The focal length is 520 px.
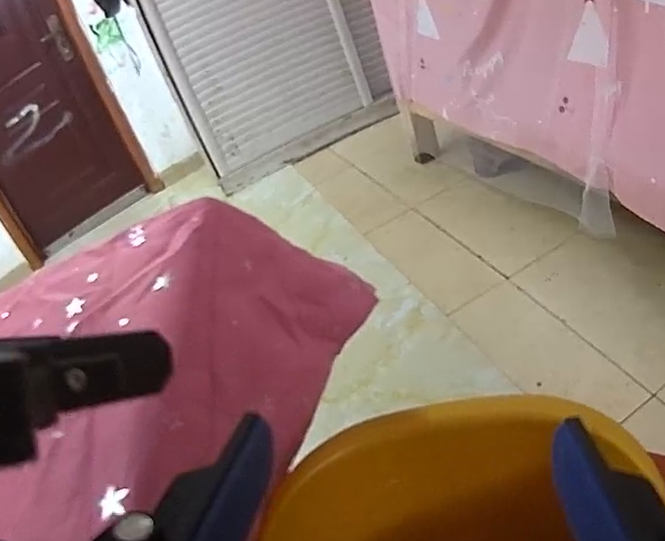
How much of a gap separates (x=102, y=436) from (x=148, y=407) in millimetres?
25

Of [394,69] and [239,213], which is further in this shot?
[394,69]

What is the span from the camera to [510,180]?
153.9 centimetres

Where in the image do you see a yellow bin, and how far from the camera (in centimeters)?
(317,504), 27.9 centimeters

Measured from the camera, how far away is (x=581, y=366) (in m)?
0.98

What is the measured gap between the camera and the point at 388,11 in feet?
5.06

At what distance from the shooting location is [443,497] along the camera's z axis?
307 millimetres

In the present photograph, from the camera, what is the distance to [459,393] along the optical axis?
1056 mm

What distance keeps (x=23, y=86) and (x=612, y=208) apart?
271.7cm

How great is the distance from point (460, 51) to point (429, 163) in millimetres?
592

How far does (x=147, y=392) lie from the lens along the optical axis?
0.14m

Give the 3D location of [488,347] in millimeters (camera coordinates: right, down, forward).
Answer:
(349, 172, 1125)

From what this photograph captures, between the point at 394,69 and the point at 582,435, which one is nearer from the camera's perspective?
the point at 582,435

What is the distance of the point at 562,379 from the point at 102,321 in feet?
3.13

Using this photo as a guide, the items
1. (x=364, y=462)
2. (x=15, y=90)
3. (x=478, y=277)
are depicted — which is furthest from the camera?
(x=15, y=90)

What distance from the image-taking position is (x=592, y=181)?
3.319 ft

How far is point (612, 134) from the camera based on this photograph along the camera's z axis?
93.5 centimetres

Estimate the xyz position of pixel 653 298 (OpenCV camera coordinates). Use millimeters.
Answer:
(732, 57, 1028)
